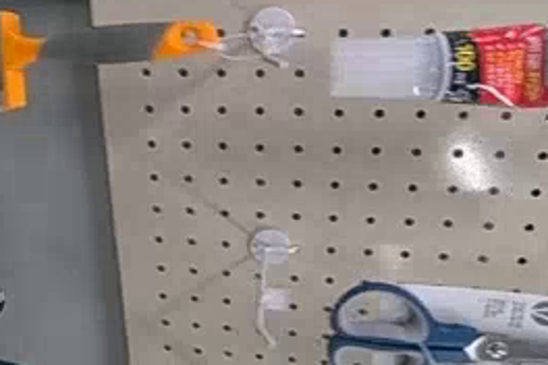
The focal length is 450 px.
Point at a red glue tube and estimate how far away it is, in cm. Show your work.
Position in the image: (528, 65)
Opposite edges: (496, 28), (498, 105)
Apparent size = sqrt((498 - 496)^2 + (105 - 28)^2) = 77 px
Actual size: about 3.8 cm
Depth = focal length * actual size / apparent size = 450 * 3.8 / 77 = 22.2 cm
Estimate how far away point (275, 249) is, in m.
0.37
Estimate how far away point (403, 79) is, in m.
0.23
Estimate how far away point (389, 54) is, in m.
0.23
